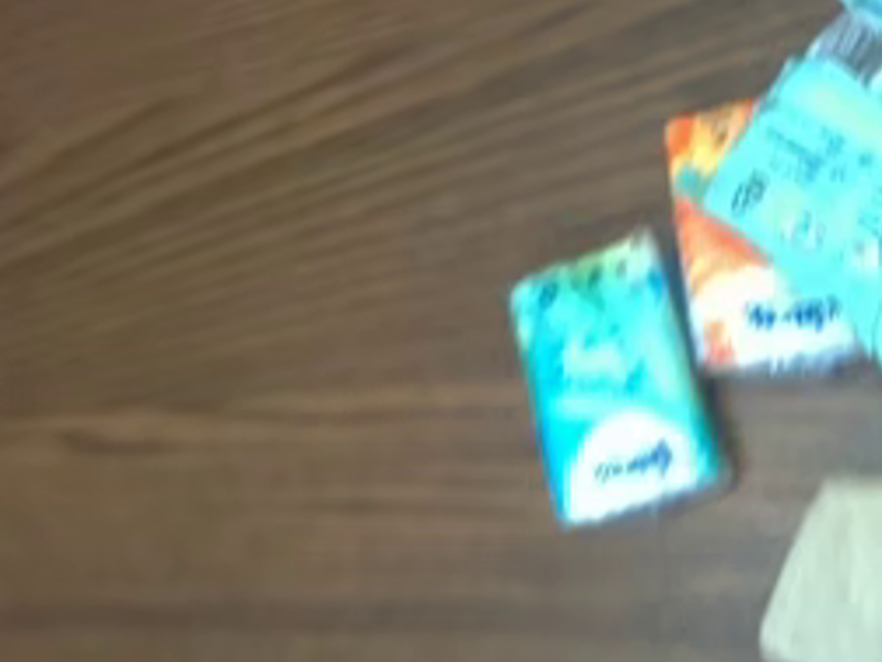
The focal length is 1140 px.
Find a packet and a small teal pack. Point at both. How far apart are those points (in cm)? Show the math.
Packet: at (768, 334), depth ≈ 31.8 cm
Small teal pack: at (628, 432), depth ≈ 32.7 cm
Difference in the image plane ≈ 4.7 cm
Depth difference = 32.7 - 31.8 = 0.9 cm
Straight-line distance = √(difference in the image plane² + depth difference²) = √(4.7² + 0.9²) = 4.8 cm
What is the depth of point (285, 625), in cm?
39.6
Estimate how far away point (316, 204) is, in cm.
40.7
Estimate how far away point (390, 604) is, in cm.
38.1
